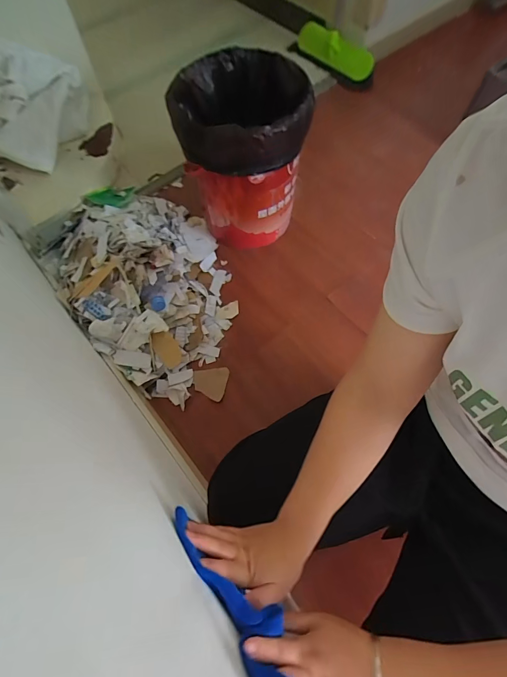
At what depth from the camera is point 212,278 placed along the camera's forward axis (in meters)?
0.978

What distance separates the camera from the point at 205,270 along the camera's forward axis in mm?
985

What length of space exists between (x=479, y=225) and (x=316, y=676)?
0.418 m

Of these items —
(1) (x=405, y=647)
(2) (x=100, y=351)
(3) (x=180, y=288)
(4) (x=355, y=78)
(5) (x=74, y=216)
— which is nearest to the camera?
(1) (x=405, y=647)

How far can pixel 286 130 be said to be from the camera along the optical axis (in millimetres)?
711

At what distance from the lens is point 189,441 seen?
0.813 m

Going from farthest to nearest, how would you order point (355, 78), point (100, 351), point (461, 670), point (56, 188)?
point (355, 78) → point (56, 188) → point (100, 351) → point (461, 670)

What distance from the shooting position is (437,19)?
1568 millimetres

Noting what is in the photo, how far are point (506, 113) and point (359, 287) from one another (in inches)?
29.61

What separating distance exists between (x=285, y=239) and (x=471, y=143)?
0.821 m

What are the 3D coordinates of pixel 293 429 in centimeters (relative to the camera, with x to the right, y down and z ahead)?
(6.8, 15.3, 58.4)

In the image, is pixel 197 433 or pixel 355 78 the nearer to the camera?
pixel 197 433

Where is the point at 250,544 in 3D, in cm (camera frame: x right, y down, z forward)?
(-0.4, 25.8, 43.3)

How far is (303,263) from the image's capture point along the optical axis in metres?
0.984

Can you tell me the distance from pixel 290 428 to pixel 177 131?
0.633 metres

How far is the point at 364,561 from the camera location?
60.9 cm

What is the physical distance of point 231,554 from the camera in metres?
0.414

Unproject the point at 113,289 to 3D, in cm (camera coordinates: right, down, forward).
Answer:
(-32.9, -11.6, 81.5)

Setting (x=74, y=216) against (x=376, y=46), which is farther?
(x=376, y=46)

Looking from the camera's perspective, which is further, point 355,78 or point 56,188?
point 355,78

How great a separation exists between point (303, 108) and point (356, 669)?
2.906 ft

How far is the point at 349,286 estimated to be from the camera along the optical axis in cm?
95.1

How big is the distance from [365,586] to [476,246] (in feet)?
1.978
